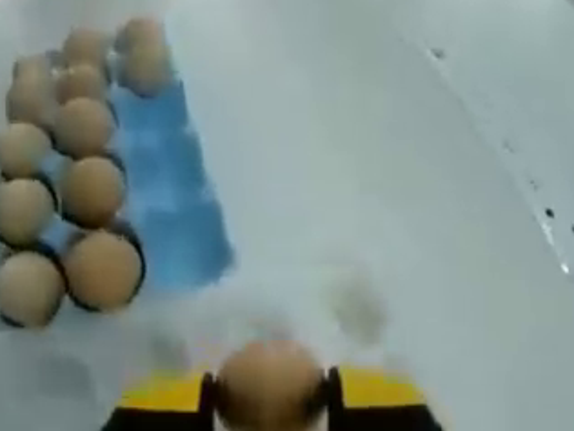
what depth is the point at (371, 42) at
approximately 352mm
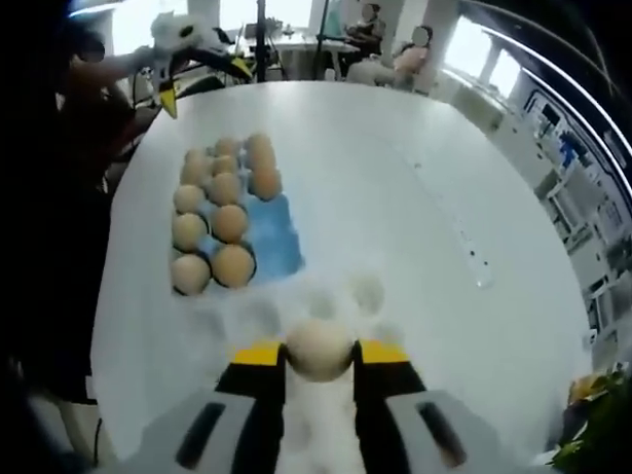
what depth is the blue tray at (280, 247) at
approximately 220mm
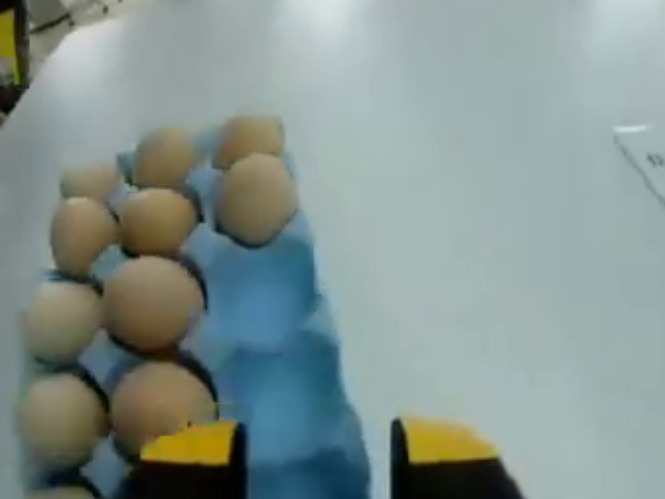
what depth is the point at (208, 227) at
approximately 180mm
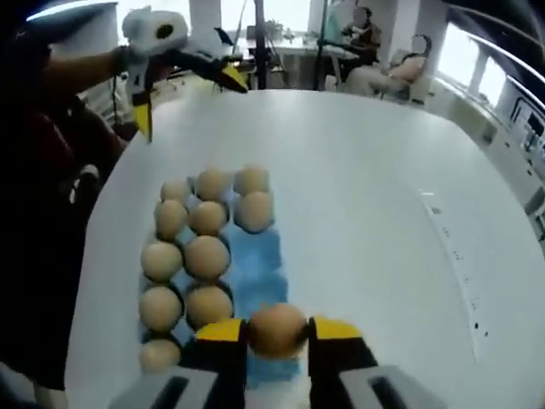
what depth is the blue egg tray at (258, 265) at
approximately 188mm
